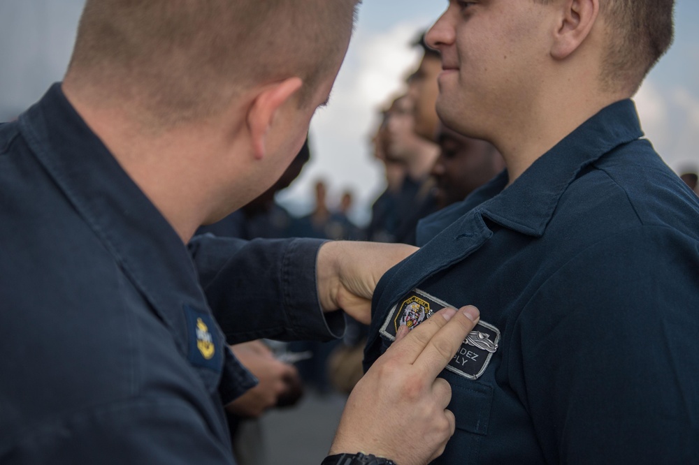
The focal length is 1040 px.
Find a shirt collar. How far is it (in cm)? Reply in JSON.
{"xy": [560, 170], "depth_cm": 98.3}
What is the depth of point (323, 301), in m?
1.12
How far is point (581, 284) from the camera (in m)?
0.86
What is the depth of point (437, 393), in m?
0.93
